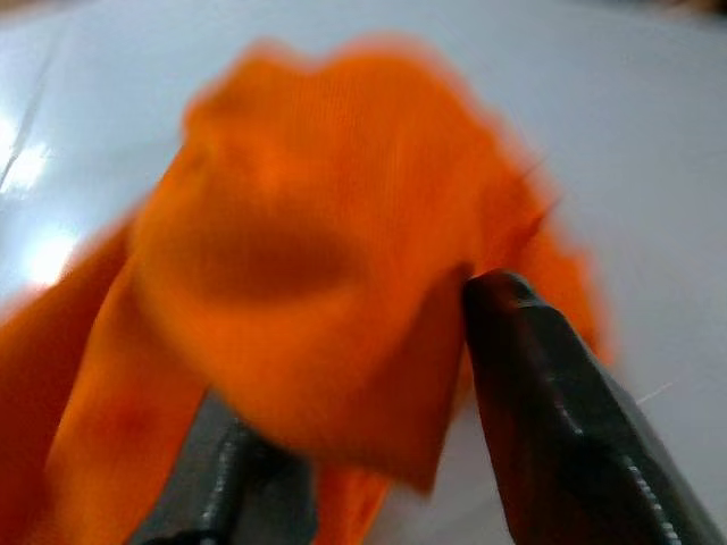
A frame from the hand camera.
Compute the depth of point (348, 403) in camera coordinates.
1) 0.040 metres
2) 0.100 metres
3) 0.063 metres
3
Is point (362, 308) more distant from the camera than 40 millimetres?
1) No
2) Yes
2
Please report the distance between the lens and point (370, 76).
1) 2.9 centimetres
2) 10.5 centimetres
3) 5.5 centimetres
2
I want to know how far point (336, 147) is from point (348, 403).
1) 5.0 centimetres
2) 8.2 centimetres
1
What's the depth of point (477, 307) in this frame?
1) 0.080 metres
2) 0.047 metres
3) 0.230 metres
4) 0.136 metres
1
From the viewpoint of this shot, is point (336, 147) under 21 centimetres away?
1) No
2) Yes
2
